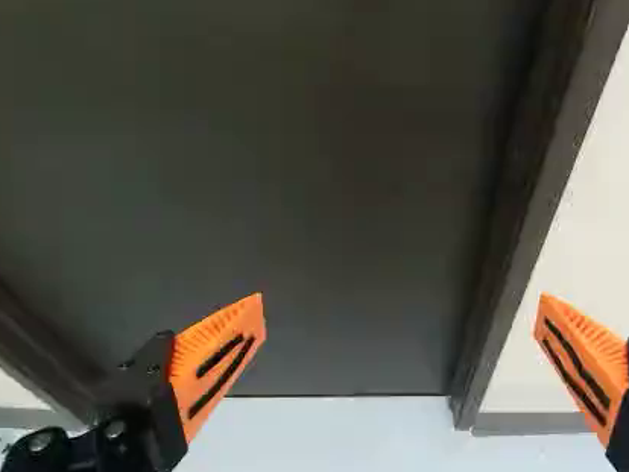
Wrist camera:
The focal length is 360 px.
1. Could you check which is nearer to the camera, pixel <55, 64> or pixel <254, 234>?
Pixel <55, 64>
2. Pixel <41, 317> is how far from the camera, in millimeters?
About 854mm
3. What depth does the camera see pixel <312, 138> at, in millimeters?
About 485mm
4. Given 200mm, is pixel <342, 17> nearer the camera than that? Return a boolean.
False
5. Which one is less deep in the scene, pixel <41, 108> or pixel <280, 29>?
Pixel <280, 29>
6. Quick check: how far is pixel <55, 64> from pixel <280, 29>, in millimeters?
About 280mm
7. Estimate, in the real 3D scene, the distance from pixel <342, 17> to pixel <41, 108>. Measure in millimeters.
About 408mm
